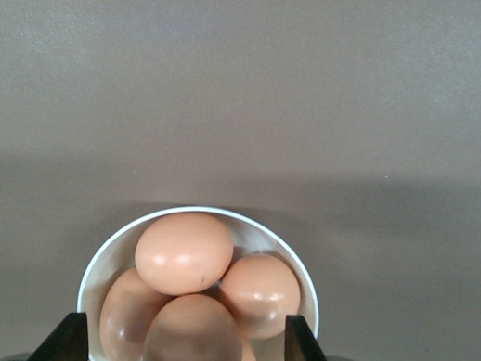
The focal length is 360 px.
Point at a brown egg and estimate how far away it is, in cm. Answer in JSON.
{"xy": [193, 345], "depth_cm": 15.0}
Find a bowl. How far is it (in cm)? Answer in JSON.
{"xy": [253, 238], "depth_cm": 19.2}
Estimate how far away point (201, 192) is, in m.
0.211
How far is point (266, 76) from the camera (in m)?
0.196
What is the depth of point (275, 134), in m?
0.203
